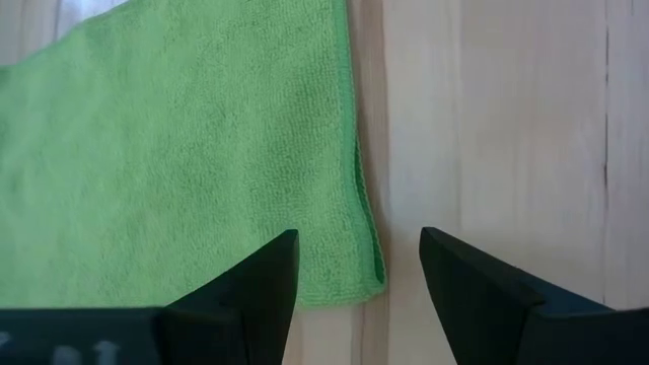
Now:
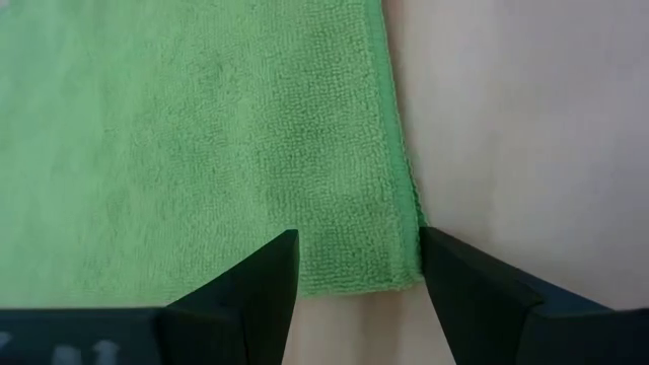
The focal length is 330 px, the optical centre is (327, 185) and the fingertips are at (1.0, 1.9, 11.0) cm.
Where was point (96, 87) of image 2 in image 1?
[119, 125]
